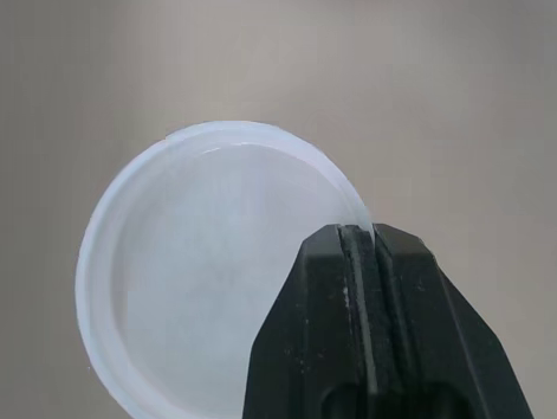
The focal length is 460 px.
The image puts the surface at x=199, y=135 at a depth of ten centimetres.
The distance from the camera to the surface at x=187, y=272 comes out to ten centimetres.
The estimated distance from the surface at x=187, y=272 to the surface at x=115, y=334 is two centimetres.
From the viewpoint, the surface at x=174, y=330 is farther than the surface at x=297, y=345 by approximately four centimetres.
Between the surface at x=304, y=247 and the surface at x=182, y=195, the one lying at greater depth is the surface at x=182, y=195.
The surface at x=115, y=334 lies at roughly ten centimetres from the camera.
The distance of the surface at x=174, y=330 from the surface at x=182, y=195 is about three centimetres.
The 3D distance between the surface at x=304, y=247 and the surface at x=297, y=345 comes to two centimetres.
